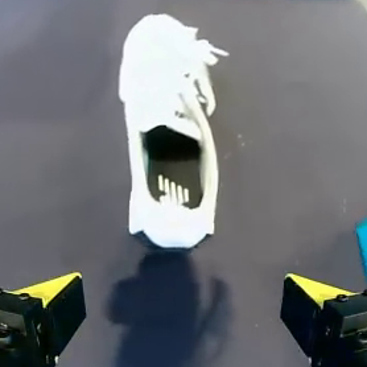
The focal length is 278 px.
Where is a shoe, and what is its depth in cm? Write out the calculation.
Pixel: (169, 124)
Endpoints: (127, 128), (211, 134)
Span in the image = √((211 - 127)² + (134 - 128)²) = 84 px
Physical span ≈ 7.4 cm
Distance = focal length × physical span / span in the image = 278 × 7.4 / 84 = 24.5 cm
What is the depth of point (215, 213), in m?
0.32
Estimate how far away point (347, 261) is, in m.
0.32
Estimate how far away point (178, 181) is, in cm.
30.2
